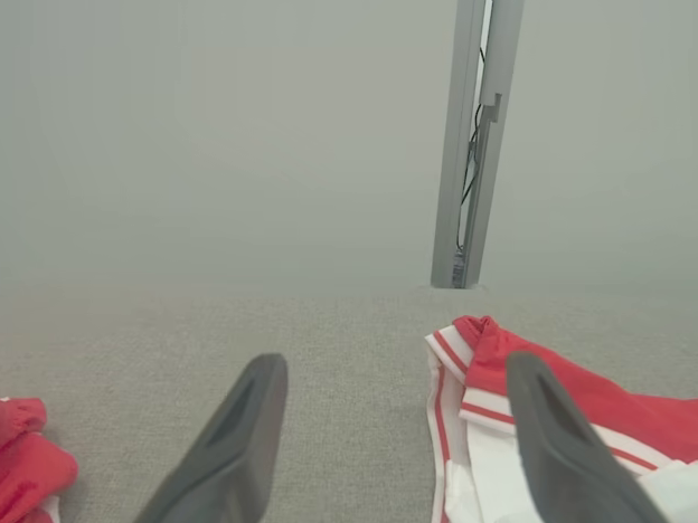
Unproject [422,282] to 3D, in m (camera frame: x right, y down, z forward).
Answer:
(0.106, 0.030, 0.780)

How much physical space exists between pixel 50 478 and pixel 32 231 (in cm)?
63.5

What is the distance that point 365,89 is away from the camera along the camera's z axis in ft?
2.255

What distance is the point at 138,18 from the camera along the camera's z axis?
0.672 m

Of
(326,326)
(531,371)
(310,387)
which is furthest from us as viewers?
(326,326)

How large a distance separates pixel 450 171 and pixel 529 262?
0.582 feet

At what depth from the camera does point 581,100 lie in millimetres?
683

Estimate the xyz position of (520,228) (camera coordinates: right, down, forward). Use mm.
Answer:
(240, -46, 752)

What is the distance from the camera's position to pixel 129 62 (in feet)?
2.265

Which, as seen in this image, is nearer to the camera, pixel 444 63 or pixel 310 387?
pixel 310 387

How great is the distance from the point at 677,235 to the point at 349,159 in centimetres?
46.4

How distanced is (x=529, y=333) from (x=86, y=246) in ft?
2.056

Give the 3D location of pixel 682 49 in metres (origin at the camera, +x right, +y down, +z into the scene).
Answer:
(0.401, -0.257, 0.647)

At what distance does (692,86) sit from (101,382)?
2.363 ft

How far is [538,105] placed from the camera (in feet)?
2.267

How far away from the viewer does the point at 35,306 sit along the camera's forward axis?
1.447ft

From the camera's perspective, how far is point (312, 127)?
0.707 m

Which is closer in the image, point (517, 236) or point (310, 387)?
point (310, 387)

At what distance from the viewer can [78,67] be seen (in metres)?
0.695

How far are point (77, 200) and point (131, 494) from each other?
0.595 metres

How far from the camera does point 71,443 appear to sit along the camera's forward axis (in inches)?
11.19

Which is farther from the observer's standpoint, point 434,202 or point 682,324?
point 434,202

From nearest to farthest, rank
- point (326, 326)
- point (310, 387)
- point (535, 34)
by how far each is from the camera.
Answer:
point (310, 387), point (326, 326), point (535, 34)
